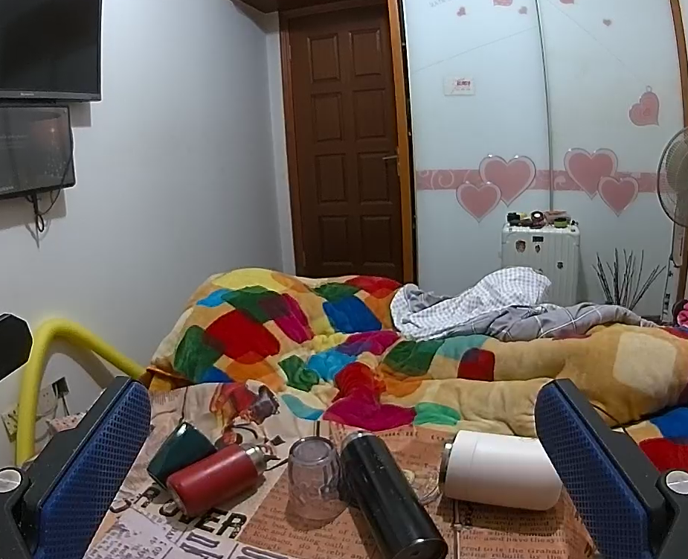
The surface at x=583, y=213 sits 6.8 feet from the camera.
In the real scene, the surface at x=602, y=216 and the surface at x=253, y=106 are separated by 7.2 feet, point to point.
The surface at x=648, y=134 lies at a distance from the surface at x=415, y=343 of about 5.8 feet.
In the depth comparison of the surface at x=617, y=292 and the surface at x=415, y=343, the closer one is the surface at x=415, y=343.
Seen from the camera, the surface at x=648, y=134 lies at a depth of 6.1 feet.
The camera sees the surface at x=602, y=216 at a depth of 6.7 feet.
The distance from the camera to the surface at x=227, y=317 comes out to 3.5 feet.
